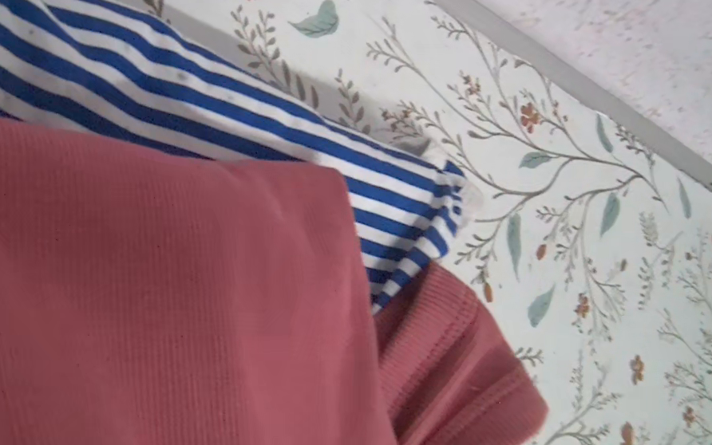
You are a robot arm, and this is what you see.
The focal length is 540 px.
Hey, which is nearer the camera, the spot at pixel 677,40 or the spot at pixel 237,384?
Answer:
the spot at pixel 237,384
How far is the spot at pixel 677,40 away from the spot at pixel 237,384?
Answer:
approximately 35.5 cm
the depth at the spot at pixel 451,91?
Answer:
approximately 27.8 cm
